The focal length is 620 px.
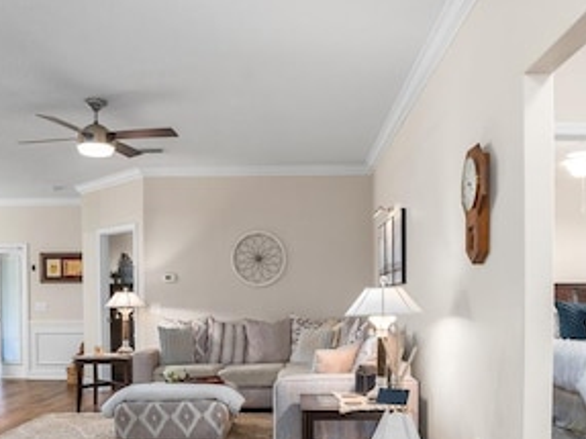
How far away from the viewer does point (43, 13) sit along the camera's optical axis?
11.3ft

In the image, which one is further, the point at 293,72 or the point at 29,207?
the point at 29,207

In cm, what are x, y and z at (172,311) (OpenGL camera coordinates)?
(-145, -112, -744)

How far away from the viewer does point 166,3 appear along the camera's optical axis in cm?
333

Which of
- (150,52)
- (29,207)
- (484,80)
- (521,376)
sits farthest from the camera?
(29,207)

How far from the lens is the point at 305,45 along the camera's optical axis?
12.8 ft

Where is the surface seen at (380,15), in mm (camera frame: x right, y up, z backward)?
(474, 1084, -3489)

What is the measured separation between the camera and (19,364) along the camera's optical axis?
908cm

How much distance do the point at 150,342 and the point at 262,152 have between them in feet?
8.87

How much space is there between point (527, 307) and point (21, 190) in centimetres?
791

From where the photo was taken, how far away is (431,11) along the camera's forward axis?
3.44 metres

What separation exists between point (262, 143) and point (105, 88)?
2.02 metres

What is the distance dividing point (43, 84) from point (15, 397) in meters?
4.58

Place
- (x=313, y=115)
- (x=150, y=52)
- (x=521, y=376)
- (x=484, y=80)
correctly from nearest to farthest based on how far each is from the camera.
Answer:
(x=521, y=376) → (x=484, y=80) → (x=150, y=52) → (x=313, y=115)

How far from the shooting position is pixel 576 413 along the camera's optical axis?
4.93m

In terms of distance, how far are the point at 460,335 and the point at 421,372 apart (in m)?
1.05

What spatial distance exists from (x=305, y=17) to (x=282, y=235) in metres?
4.17

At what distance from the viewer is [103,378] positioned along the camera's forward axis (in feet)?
26.8

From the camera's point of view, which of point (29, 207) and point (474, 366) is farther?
point (29, 207)

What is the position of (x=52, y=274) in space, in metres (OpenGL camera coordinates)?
(-3.55, -0.84, -9.18)

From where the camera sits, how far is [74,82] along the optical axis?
178 inches

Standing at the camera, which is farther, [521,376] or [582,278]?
[582,278]

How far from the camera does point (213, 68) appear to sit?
428 cm
